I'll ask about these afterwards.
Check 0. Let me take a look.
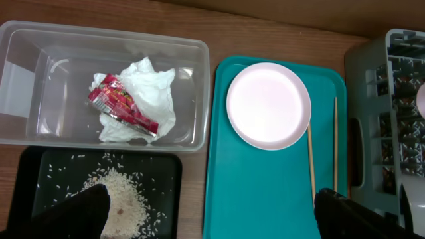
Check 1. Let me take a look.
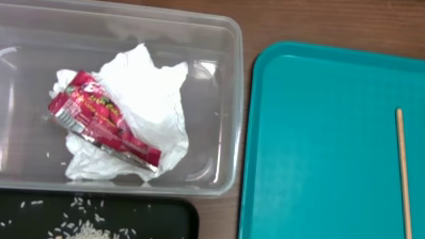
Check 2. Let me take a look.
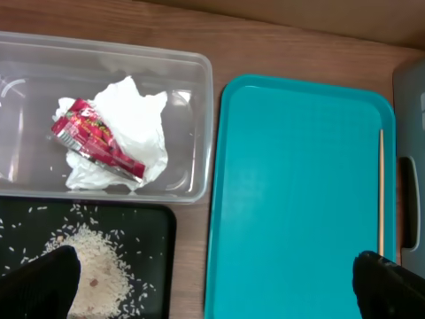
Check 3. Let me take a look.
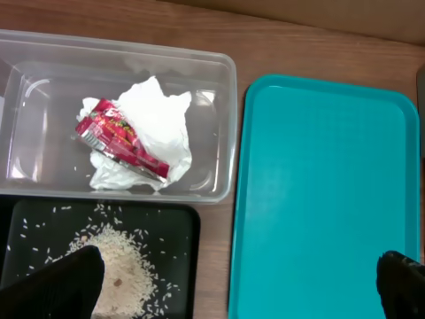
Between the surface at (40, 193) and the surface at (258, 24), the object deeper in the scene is the surface at (258, 24).
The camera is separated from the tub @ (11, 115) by 0.425 meters.
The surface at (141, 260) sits 0.422 meters from the camera.
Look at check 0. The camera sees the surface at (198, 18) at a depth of 0.480 meters.
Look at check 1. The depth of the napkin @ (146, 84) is 0.435 meters.
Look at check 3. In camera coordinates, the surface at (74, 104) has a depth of 0.446 meters.
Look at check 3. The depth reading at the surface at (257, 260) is 0.431 meters.
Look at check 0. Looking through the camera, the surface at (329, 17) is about 0.478 meters away.
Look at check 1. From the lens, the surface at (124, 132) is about 0.399 meters away.
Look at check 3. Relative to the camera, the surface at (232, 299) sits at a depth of 0.414 meters.
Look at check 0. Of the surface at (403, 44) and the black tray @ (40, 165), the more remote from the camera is the surface at (403, 44).
